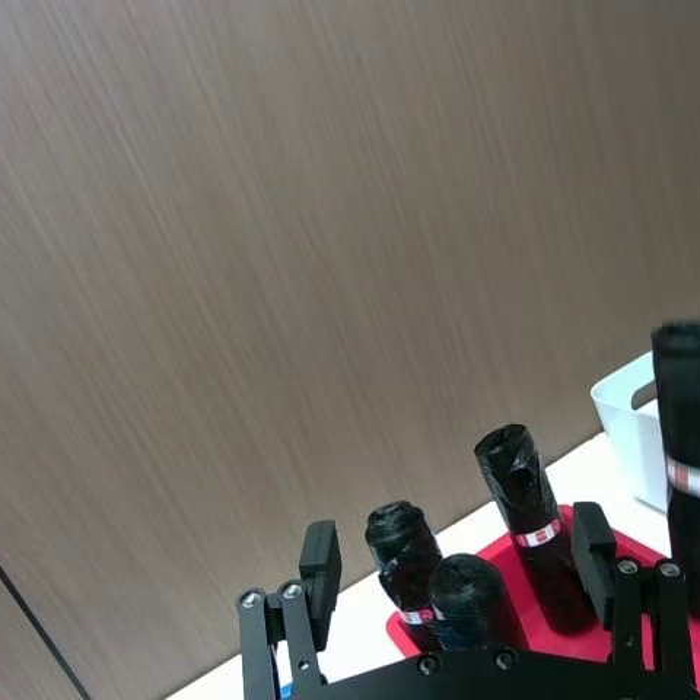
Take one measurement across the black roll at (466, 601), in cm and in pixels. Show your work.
True size: about 4.0 cm
Edges: (432, 602), (511, 601)
Apparent size = sqrt((511 - 432)^2 + (602 - 601)^2) = 79 px
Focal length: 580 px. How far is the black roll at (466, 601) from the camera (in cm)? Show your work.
Depth = focal length * true size / apparent size = 580 * 4.0 / 79 = 29.4 cm
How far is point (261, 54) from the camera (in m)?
0.483
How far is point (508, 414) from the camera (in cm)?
64.1
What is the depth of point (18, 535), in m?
0.444
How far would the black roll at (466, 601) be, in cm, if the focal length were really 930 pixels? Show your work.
Depth = focal length * true size / apparent size = 930 * 4.0 / 79 = 47.1 cm
